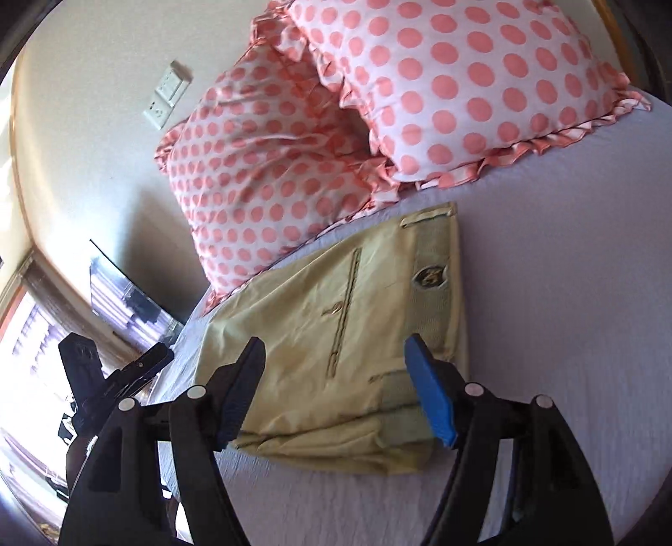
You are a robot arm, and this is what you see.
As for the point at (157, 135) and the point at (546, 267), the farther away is the point at (157, 135).
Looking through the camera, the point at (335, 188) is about 15 inches away.
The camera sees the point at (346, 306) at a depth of 9 inches.
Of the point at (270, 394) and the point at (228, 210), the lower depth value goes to the point at (270, 394).
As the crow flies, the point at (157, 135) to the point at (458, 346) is 32 inches.
